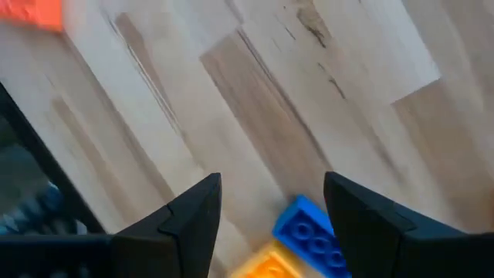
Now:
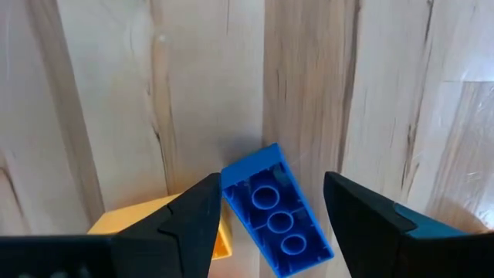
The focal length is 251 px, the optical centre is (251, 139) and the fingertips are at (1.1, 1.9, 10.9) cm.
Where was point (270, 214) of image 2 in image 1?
[311, 241]
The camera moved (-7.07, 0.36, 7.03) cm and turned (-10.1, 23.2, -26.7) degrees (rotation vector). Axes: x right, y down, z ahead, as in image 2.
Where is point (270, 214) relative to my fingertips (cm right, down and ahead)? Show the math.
Same point in image 1: (311, 241)
Lens distortion: small
Without the rotation = (311, 241) rotated by (10.1, -23.2, 26.7) degrees = (170, 187)
Shift in x = 170 - 270 = -100 px
Pixels from centre = 170 - 251 = -81 px
Depth = (focal length * move right - pixels from centre * move ahead) / shift = (251 * (-7.07) - (-81) * 7.03) / (-100) = (-1774.57 - (-569.43)) / (-100) = -1205.14 / (-100) = 12.1 cm
Right of the camera = (x - centre x) * depth / focal length = (270 - 251) * 12.1 / 251 = 0.9 cm
Down from the camera = (y - centre y) * depth / focal length = (214 - 139) * 12.1 / 251 = 3.6 cm
From the fingertips = (right, down, depth) - fingertips = (0.9, 3.6, 12.1) - (1.1, 1.9, 10.9) = (-0.2, 1.7, 1.2) cm
Between the fingers? no
